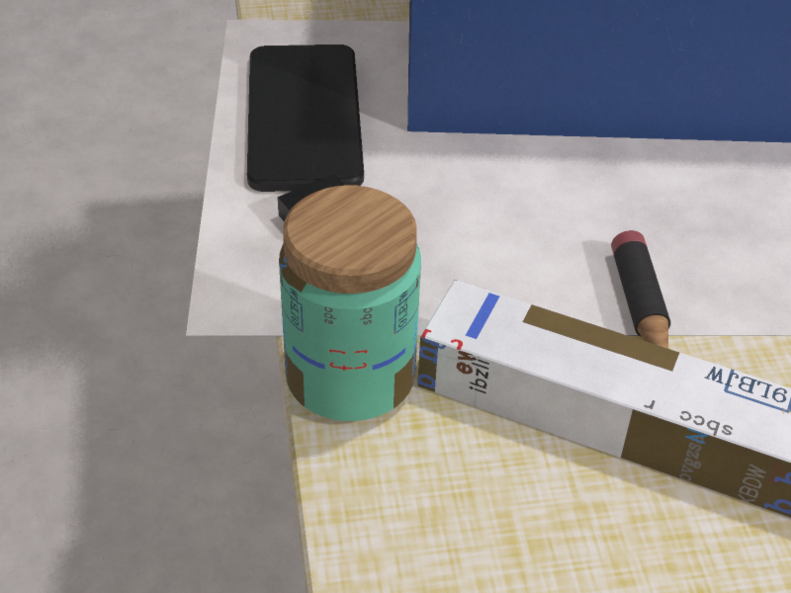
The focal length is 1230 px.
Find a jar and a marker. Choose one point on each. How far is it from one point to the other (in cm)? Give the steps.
Jar: at (350, 301), depth ≈ 54.0 cm
Marker: at (641, 288), depth ≈ 64.7 cm
Offset in the image plane ≈ 14.9 cm
Depth offset = 64.7 − 54.0 = 10.7 cm
Distance = √(offset in the image plane² + depth offset²) = √(14.9² + 10.7²) = 18.3 cm
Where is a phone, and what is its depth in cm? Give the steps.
Pixel: (303, 117)
Edges: (248, 118), (359, 118)
Size in the image = 359 − 248 = 111 px
Physical size ≈ 6.8 cm
Distance = focal length × physical size / size in the image = 1230 × 6.8 / 111 = 75.4 cm
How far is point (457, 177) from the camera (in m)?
0.736
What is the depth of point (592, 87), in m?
0.741
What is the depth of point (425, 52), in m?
0.726
